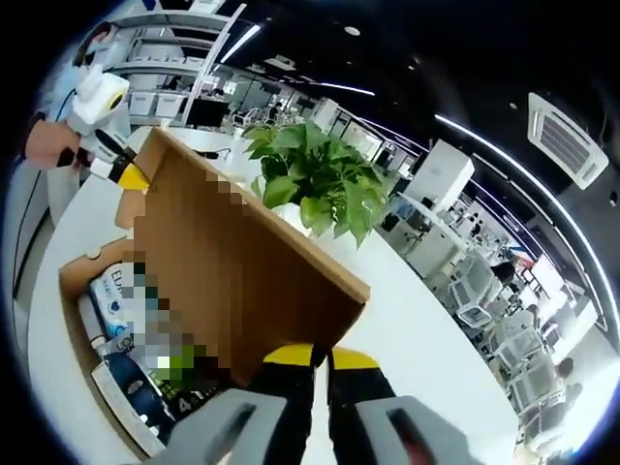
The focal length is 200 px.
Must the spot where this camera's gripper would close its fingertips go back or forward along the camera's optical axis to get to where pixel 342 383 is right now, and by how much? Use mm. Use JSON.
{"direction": "back", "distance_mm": 56}

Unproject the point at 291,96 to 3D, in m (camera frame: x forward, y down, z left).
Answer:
(4.924, -4.692, 0.904)

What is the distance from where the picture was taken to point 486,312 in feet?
5.029

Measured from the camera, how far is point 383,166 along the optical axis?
5.546 m

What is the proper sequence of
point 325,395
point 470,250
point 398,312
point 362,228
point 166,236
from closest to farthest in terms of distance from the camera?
point 166,236 → point 325,395 → point 362,228 → point 398,312 → point 470,250

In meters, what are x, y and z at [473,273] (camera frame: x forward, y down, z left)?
(1.782, 0.275, -1.690)

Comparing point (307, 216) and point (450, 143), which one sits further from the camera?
point (450, 143)

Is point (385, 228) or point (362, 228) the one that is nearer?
point (362, 228)

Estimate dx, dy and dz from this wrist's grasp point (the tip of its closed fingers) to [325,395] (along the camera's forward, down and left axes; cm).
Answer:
(12.7, 17.1, 0.4)

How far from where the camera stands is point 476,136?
8.607ft

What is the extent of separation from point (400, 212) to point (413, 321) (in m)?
3.834

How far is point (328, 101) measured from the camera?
16.701 feet

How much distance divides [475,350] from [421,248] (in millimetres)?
2520

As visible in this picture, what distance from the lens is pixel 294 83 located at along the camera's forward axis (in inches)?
182.26

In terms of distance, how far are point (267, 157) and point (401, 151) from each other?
594.6cm

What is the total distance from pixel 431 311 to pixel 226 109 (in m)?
2.732

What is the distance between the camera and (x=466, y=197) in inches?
201.22

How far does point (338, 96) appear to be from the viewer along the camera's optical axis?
4992 millimetres

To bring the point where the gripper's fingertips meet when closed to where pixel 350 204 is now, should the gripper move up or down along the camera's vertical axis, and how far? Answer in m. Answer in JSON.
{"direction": "up", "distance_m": 0.141}

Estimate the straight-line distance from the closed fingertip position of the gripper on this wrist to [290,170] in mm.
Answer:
330

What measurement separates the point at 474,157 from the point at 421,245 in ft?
11.553

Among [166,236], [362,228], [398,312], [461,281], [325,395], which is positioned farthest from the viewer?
[461,281]

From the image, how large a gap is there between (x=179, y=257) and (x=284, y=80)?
672.9 centimetres

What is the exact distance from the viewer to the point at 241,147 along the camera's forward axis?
3.466 feet

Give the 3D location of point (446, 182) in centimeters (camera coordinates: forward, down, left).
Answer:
(424.5, -167.6, -317.2)

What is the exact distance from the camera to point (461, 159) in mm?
3866

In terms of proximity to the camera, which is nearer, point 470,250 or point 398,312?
point 398,312
